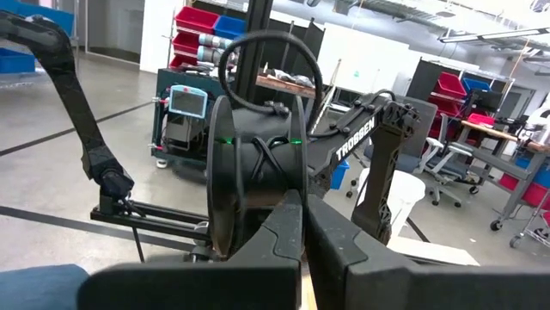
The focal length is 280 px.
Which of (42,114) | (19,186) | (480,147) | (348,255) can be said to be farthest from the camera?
(480,147)

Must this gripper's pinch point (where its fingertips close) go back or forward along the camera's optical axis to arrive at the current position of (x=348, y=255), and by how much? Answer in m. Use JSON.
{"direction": "back", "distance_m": 0.048}

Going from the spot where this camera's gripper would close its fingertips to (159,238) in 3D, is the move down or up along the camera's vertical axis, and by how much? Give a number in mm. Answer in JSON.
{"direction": "down", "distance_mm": 488}

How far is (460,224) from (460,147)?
97.1 centimetres

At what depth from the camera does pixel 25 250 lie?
55.33 inches

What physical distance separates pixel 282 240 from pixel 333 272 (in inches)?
0.58

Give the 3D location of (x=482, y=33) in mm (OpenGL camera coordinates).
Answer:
(3706, 2213, -4938)

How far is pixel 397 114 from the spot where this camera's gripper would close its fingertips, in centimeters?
40.8

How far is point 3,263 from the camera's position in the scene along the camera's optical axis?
1.31 m

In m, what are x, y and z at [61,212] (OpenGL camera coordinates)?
(-1.343, -0.348, -1.719)

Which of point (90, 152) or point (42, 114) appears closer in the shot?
point (90, 152)

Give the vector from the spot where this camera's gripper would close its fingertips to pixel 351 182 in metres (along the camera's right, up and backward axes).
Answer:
(0.850, -0.275, -3.089)

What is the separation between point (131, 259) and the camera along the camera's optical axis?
4.946 feet

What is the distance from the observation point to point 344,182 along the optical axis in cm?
318.1

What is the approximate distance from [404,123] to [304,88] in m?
1.91

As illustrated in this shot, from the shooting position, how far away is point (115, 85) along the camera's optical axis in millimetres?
4746

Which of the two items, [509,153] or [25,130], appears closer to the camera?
[25,130]

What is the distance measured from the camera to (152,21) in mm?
5413

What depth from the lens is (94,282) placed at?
0.04 metres

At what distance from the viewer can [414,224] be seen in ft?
8.98

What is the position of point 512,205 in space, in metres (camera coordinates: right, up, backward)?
(2.538, -0.523, -2.951)

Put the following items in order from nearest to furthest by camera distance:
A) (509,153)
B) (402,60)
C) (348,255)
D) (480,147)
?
(348,255) → (509,153) → (480,147) → (402,60)

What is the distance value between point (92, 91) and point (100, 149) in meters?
4.39

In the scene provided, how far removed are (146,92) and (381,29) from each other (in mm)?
4470

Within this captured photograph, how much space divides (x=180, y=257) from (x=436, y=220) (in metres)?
2.62

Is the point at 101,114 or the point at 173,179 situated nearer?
the point at 173,179

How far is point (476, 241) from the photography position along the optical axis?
8.777 ft
